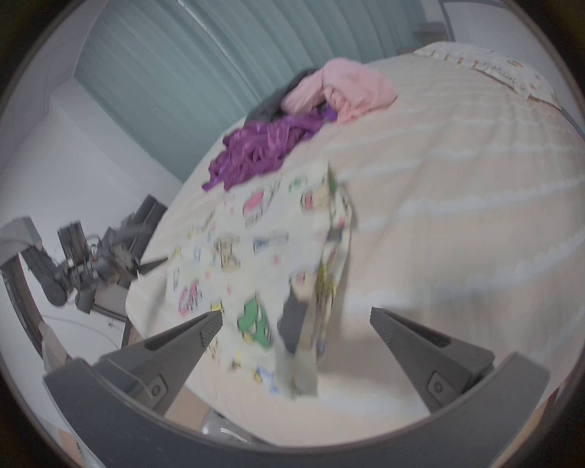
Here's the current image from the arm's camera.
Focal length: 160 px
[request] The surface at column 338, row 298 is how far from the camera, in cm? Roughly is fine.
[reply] Looks like 12 cm.
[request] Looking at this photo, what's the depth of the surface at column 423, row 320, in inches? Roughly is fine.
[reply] The depth is 3 in.
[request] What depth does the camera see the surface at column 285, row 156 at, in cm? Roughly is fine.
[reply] I'd estimate 30 cm.
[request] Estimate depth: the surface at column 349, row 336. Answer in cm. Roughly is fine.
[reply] It's about 11 cm away.
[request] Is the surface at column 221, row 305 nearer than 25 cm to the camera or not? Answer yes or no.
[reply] Yes.
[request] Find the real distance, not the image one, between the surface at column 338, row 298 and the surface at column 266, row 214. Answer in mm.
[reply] 111 mm
